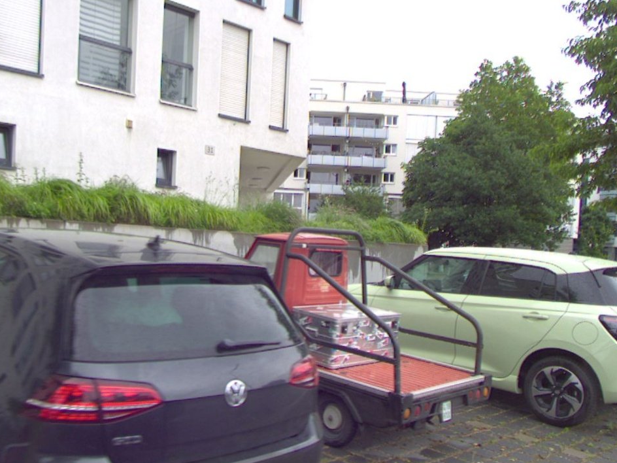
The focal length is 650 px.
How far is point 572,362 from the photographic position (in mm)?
6043

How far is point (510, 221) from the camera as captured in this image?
141ft

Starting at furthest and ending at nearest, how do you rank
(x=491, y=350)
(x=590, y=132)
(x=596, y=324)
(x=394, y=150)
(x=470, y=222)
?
1. (x=394, y=150)
2. (x=470, y=222)
3. (x=590, y=132)
4. (x=491, y=350)
5. (x=596, y=324)

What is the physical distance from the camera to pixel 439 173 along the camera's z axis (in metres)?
47.4

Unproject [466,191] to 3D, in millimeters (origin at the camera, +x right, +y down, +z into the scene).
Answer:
(10015, -2366, 43933)

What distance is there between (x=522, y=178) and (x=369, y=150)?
23.4 meters

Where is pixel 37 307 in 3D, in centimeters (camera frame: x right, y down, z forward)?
(-111, 30, 252)

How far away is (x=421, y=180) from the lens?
160 feet

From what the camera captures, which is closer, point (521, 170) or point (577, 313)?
point (577, 313)

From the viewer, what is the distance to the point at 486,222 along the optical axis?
44708mm

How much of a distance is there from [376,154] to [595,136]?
178ft

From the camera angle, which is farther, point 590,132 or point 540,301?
point 590,132

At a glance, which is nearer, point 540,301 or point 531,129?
point 540,301

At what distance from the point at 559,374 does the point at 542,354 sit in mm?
278

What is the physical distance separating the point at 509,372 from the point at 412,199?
157ft

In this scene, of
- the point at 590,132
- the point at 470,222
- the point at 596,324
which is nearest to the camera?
the point at 596,324

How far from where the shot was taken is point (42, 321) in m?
2.53

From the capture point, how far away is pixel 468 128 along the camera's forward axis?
5119 centimetres

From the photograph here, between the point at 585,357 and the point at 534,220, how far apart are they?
4855 cm

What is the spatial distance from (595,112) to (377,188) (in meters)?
46.9

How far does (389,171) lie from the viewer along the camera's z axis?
67.0m

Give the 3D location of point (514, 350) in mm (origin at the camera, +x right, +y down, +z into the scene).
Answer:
(1887, 1076, 6334)

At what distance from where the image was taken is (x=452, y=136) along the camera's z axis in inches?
2011
